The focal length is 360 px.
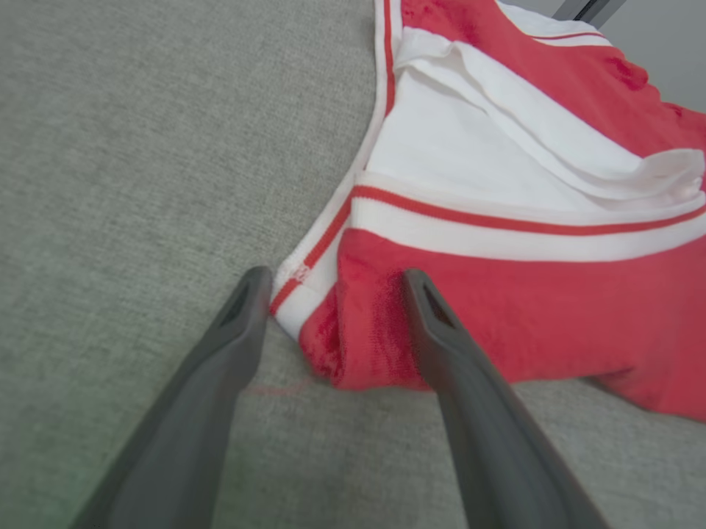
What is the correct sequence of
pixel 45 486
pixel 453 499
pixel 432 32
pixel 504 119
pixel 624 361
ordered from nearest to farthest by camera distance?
pixel 45 486 < pixel 453 499 < pixel 624 361 < pixel 504 119 < pixel 432 32

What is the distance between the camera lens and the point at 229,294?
3.82 inches

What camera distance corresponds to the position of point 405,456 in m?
0.10

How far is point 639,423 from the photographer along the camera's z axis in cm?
12.3

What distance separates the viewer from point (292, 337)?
0.10m

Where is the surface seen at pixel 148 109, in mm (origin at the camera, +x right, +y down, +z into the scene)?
(-66, -50, 113)

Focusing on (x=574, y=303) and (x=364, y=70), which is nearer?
(x=574, y=303)

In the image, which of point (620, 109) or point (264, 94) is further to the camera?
point (620, 109)

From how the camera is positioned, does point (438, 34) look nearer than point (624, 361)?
No

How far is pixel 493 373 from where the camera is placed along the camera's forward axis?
0.07 metres

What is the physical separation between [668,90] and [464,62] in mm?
653

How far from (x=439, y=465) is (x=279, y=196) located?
0.09m

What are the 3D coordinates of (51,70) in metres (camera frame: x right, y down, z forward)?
(-0.097, -0.063, 0.109)

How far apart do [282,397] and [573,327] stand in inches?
3.70

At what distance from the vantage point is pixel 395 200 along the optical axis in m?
0.12

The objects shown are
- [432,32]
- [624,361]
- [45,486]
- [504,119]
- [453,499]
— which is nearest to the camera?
[45,486]

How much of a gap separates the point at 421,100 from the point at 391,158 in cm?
3.5

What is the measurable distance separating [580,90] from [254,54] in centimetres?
16.9

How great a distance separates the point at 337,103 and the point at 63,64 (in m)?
0.09

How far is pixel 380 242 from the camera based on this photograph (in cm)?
10.9

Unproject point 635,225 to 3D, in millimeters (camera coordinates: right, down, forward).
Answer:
(114, -16, 144)

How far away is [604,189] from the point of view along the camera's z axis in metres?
0.14

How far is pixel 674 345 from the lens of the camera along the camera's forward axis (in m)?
0.13
